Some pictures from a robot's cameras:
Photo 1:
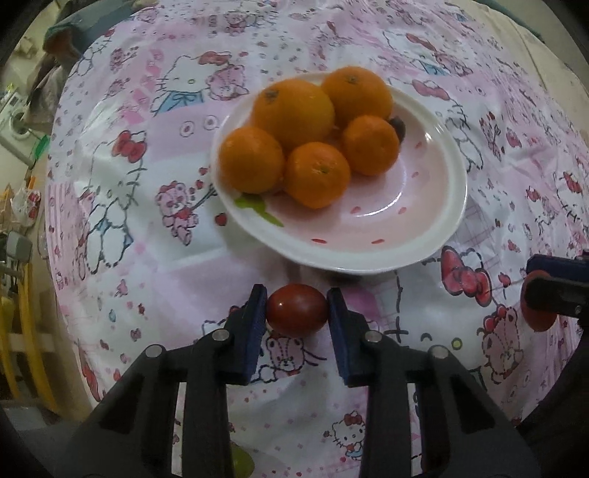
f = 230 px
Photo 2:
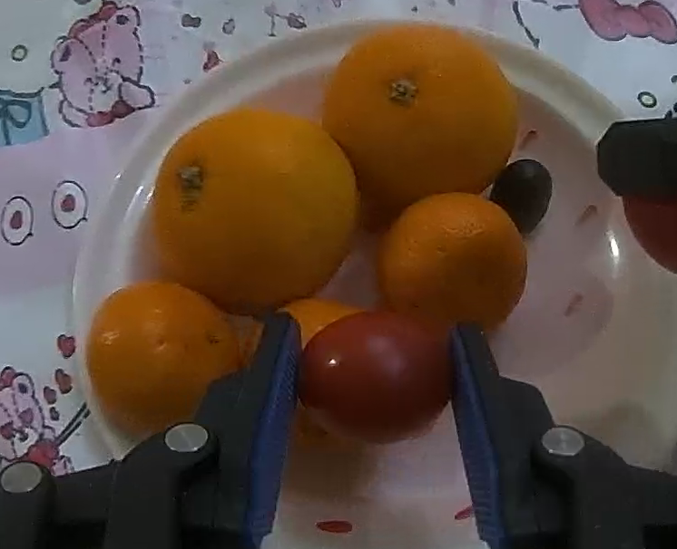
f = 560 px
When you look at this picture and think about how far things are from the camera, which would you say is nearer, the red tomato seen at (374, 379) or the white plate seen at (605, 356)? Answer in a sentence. In the comparison between the red tomato seen at (374, 379) and the white plate seen at (605, 356), the closer to the camera is the red tomato.
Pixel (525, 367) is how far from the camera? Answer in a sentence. The camera's distance to pixel (525, 367) comes out to 17.0 cm.
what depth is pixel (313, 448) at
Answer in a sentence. The image puts pixel (313, 448) at a depth of 16.0 cm.
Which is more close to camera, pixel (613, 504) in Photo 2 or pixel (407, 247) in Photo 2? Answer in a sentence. Out of pixel (613, 504) in Photo 2 and pixel (407, 247) in Photo 2, closest to the camera is pixel (613, 504) in Photo 2.
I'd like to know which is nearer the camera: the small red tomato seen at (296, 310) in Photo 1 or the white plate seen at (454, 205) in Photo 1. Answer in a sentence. Between the small red tomato seen at (296, 310) in Photo 1 and the white plate seen at (454, 205) in Photo 1, the one more in the foreground is the small red tomato.
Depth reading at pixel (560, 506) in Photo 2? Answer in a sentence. Looking through the camera, pixel (560, 506) in Photo 2 is about 7.2 cm away.
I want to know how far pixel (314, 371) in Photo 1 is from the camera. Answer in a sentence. The camera's distance to pixel (314, 371) in Photo 1 comes out to 12.0 cm.
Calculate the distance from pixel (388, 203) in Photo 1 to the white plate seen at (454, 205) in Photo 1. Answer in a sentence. Pixel (388, 203) in Photo 1 and the white plate seen at (454, 205) in Photo 1 are 5.0 cm apart.
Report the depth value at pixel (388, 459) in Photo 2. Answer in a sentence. Seen from the camera, pixel (388, 459) in Photo 2 lies at a depth of 16.2 cm.
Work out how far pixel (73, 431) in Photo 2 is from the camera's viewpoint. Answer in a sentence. As far as I can tell, pixel (73, 431) in Photo 2 is 16.0 cm from the camera.
